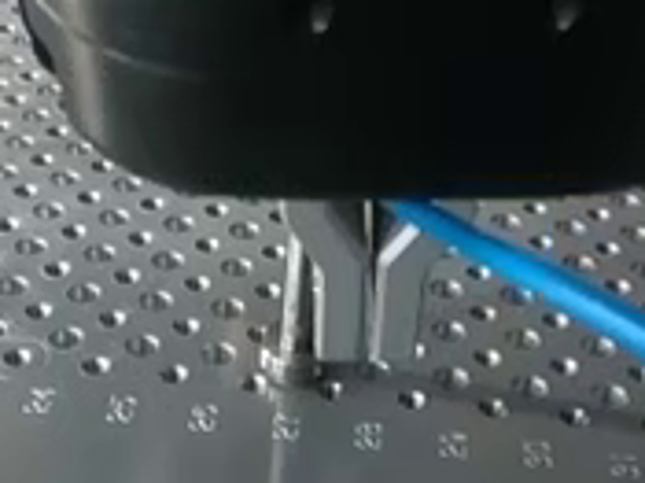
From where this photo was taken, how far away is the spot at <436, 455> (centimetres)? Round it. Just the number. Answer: 26
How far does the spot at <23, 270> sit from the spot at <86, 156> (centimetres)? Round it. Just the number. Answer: 7
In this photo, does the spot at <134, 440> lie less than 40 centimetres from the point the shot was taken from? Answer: Yes
